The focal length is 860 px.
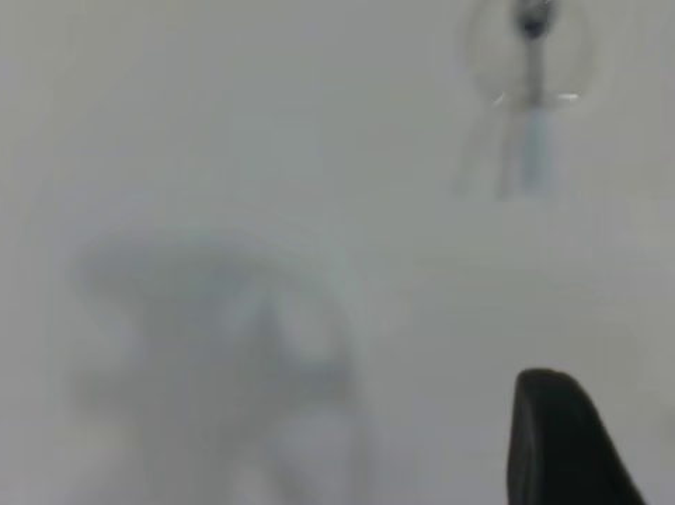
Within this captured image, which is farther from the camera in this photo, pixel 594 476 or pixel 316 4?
pixel 316 4

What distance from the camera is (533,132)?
0.572m

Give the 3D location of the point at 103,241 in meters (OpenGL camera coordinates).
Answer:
(-0.149, 0.007, -0.546)

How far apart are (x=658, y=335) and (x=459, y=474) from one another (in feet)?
0.527

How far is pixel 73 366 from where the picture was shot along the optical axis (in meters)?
0.542

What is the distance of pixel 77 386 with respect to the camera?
0.542 m

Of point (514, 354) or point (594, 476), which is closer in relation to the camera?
point (594, 476)

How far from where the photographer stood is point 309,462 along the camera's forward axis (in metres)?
0.552

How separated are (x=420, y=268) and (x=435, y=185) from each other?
0.183 ft

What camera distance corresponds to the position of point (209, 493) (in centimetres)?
54.6

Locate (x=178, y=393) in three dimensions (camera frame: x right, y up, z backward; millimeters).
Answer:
(-100, -89, -547)

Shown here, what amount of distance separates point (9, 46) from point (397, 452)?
35.8cm

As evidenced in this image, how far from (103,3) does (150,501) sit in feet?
1.043

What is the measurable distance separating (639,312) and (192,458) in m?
0.305

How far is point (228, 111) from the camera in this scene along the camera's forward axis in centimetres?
55.6

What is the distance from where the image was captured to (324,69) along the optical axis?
0.562 metres

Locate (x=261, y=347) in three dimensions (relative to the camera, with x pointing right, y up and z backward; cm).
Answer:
(-4.9, -6.1, -55.2)

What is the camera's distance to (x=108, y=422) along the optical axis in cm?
54.3

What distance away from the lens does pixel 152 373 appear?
0.546 metres

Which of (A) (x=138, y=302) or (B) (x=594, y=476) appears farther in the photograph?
(A) (x=138, y=302)

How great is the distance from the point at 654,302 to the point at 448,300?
138 millimetres
